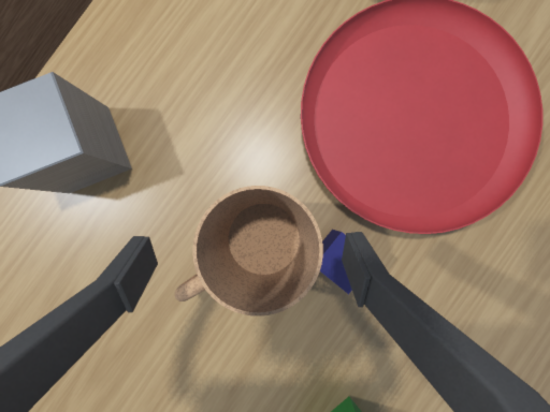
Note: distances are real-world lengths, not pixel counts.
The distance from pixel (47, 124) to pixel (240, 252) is 155 millimetres.
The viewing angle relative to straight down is 2 degrees.
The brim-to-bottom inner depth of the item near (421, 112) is 15 millimetres.
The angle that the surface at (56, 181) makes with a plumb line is 0 degrees.
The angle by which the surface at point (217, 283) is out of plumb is 3 degrees.
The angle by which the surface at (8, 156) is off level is 0 degrees.
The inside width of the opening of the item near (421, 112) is 188 millimetres.
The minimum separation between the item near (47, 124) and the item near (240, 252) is 92 millimetres.
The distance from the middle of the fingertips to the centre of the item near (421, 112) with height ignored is 158 millimetres.
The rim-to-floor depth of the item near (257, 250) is 67 millimetres.
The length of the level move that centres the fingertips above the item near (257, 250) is 5 millimetres.
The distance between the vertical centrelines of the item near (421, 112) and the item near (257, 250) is 159 millimetres.
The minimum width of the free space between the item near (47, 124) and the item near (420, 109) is 146 millimetres.
